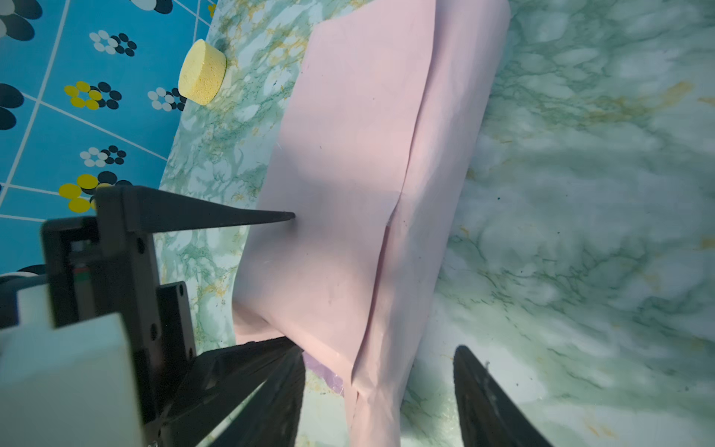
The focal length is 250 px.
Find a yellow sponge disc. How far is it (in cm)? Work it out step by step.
Pixel: (202, 73)
Endpoints: (189, 98), (214, 48)
Size in pixels = √((214 - 189)² + (98 - 48)²) = 56 px
Real size ≈ 9.5 cm
Distance = focal length · real size / size in pixels = 250 · 9.5 / 56 = 42.4 cm
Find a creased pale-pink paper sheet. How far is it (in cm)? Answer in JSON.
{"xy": [316, 308], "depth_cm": 14.3}
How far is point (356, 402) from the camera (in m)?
0.127
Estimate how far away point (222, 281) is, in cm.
34.0
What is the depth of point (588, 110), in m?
0.159
